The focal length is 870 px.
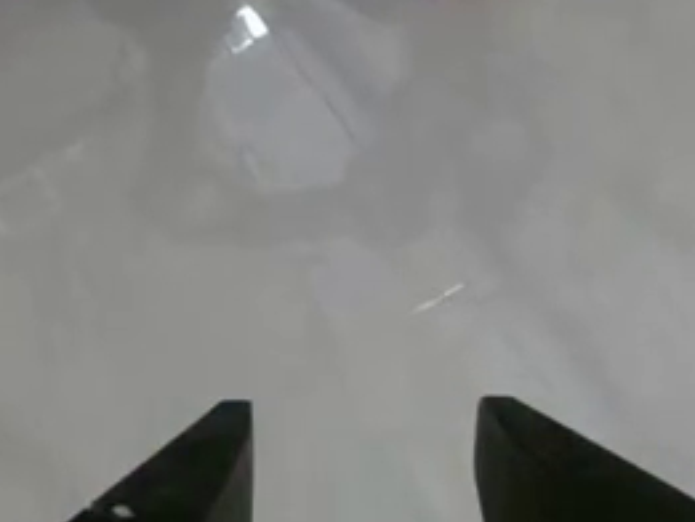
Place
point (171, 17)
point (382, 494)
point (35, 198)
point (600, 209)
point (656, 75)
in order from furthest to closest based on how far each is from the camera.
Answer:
1. point (171, 17)
2. point (35, 198)
3. point (656, 75)
4. point (600, 209)
5. point (382, 494)

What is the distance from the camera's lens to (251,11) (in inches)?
13.39

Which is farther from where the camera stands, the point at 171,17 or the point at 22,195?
the point at 171,17

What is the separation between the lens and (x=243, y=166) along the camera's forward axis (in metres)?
0.274

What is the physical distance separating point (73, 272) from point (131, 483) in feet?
0.674

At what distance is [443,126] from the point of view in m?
0.249

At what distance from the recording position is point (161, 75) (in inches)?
13.25

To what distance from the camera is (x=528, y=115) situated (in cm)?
23.9

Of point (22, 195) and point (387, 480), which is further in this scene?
point (22, 195)

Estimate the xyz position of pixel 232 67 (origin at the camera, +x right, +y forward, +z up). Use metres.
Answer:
(-0.043, 0.317, 0.071)

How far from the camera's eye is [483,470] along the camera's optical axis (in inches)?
4.10

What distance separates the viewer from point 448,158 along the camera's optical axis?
0.786 ft

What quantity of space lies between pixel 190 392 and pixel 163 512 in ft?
0.485

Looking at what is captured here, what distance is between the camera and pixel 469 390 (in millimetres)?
187

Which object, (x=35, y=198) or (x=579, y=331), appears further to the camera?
(x=35, y=198)

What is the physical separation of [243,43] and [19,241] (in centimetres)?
11.1

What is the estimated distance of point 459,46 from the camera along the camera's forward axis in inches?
10.69

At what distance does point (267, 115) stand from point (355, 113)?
1.35 inches

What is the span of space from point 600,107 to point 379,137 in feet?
0.206

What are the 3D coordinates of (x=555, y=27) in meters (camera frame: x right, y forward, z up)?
(0.060, 0.260, 0.068)

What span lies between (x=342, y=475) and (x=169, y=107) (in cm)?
17.9

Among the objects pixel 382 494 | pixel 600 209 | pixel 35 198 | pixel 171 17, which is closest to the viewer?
pixel 382 494

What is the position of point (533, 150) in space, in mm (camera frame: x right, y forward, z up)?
(48, 229, 29)
